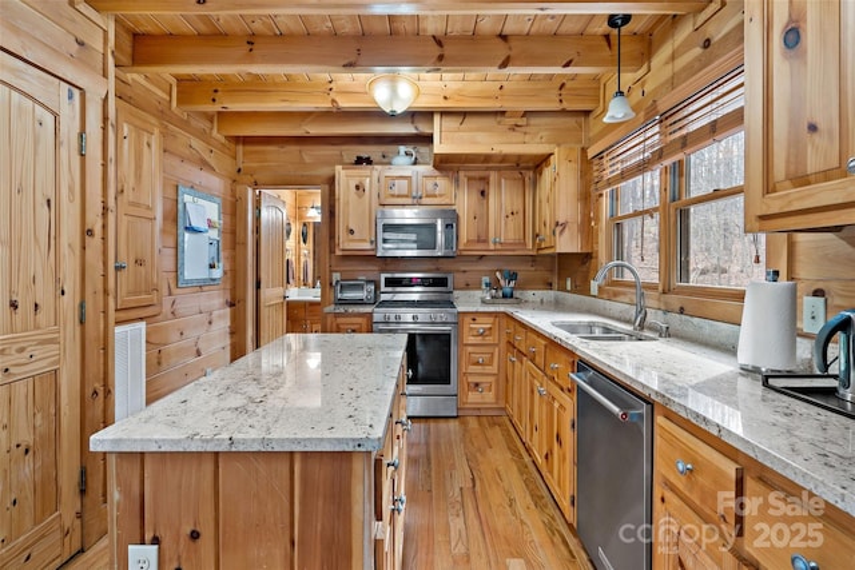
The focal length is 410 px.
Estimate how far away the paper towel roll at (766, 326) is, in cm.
124.0
